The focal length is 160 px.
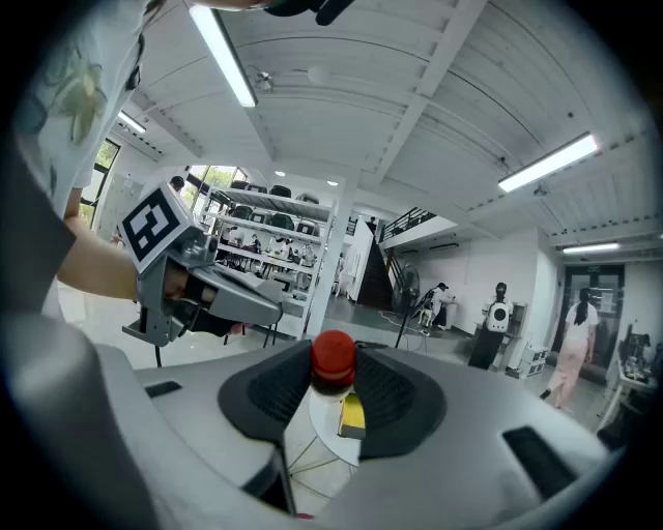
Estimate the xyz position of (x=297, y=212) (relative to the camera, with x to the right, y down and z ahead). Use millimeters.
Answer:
(-562, -829, 2541)

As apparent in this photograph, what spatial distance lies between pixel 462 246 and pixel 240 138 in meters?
6.085

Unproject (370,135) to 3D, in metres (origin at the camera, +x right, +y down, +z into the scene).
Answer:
(0.517, -1.674, 1.697)

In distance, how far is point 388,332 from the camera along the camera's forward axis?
8.436 ft

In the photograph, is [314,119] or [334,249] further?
[334,249]

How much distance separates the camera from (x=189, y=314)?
14.4 centimetres

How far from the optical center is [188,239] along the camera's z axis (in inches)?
5.26

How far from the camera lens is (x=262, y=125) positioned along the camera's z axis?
1.758 meters

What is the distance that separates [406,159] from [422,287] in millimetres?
4983

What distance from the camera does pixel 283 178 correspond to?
697.4cm

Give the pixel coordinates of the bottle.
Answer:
[334, 355]

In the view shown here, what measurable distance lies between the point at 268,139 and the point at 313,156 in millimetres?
814

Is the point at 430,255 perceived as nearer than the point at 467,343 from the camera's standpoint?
No

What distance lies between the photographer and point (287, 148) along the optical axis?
2.316 m

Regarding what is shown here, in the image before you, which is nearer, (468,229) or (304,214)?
(304,214)

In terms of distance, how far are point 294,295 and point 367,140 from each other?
7.723 ft

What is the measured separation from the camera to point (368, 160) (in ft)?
7.349

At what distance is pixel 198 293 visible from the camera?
12.4 centimetres
